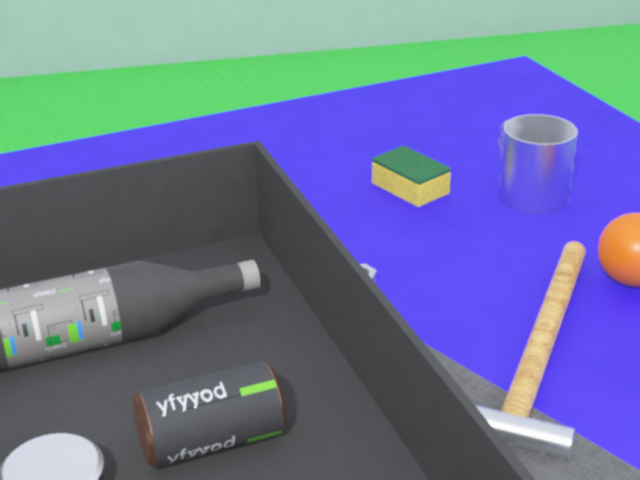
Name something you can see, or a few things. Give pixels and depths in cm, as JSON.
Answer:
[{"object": "hammer", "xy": [535, 367], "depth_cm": 99.8}, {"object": "can", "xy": [209, 413], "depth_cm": 89.7}]

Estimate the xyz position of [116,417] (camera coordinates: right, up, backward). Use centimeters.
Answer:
(-18.7, -16.3, -97.8)

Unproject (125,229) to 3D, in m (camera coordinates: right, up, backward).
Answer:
(-0.218, 0.012, -1.192)

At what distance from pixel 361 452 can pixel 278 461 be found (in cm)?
7.3

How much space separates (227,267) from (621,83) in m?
2.891

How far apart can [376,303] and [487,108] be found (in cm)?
71.5

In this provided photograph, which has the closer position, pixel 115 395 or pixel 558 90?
pixel 115 395

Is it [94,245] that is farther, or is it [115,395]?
[94,245]

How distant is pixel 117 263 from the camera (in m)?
1.209

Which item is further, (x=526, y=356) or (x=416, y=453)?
(x=526, y=356)

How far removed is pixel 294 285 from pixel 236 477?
301 mm

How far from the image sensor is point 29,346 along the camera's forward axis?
1.011 metres

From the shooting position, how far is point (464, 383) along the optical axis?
3.340ft

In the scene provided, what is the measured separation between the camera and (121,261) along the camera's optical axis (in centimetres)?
121.0

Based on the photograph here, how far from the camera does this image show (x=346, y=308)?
101.5 cm

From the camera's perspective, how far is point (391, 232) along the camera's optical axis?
1267mm

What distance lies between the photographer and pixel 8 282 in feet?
3.838

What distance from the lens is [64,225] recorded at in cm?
116.2
